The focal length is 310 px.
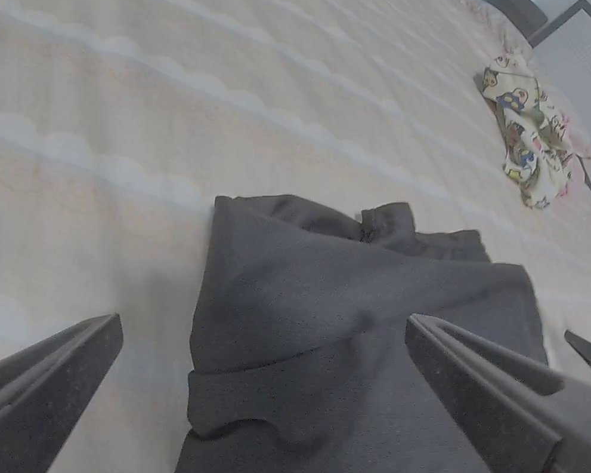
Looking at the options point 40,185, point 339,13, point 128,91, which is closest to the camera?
point 40,185

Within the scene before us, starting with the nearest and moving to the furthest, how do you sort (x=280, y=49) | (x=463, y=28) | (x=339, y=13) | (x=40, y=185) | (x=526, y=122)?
1. (x=40, y=185)
2. (x=280, y=49)
3. (x=339, y=13)
4. (x=526, y=122)
5. (x=463, y=28)

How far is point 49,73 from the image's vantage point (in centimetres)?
11.4

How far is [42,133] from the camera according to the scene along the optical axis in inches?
4.26

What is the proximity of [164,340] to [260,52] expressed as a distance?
202 millimetres

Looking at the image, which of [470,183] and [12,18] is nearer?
[12,18]

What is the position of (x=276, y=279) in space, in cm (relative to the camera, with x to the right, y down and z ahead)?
(-0.7, 1.7, 12.5)

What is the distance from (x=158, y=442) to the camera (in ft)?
0.339

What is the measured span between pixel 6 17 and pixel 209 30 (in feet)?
0.449

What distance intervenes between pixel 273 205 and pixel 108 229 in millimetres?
77

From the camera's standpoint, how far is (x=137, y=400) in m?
0.105

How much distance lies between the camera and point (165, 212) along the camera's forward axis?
13.3cm

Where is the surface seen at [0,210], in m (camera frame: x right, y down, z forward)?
(-0.118, -0.005, 0.092)

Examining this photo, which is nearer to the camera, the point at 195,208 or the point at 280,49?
the point at 195,208

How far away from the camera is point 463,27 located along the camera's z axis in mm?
674

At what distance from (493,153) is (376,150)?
27.9 centimetres

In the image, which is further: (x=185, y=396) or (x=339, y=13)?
(x=339, y=13)

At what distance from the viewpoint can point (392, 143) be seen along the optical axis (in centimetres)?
25.4

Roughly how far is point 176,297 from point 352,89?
0.224 metres

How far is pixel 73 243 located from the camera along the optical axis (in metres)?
0.107

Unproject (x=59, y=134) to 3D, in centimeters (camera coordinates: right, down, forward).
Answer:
(-10.9, -4.3, 11.3)

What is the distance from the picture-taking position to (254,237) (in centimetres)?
12.9

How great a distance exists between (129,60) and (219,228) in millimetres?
116
